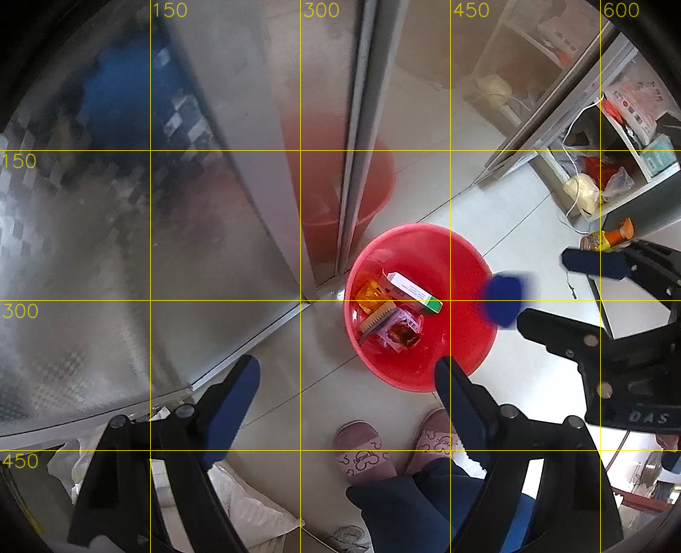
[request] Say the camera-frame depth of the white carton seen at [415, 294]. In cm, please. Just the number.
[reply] 42.7
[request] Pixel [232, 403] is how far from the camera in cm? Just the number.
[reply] 8.1
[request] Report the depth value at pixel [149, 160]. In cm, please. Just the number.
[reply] 5.6
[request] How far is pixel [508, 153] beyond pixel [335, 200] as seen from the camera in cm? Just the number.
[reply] 26.1
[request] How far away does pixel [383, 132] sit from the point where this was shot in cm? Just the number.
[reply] 14.6
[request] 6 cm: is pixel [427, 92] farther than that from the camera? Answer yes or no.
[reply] Yes
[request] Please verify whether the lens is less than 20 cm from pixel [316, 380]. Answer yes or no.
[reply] No
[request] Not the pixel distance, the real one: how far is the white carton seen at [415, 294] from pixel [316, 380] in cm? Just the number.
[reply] 26.0
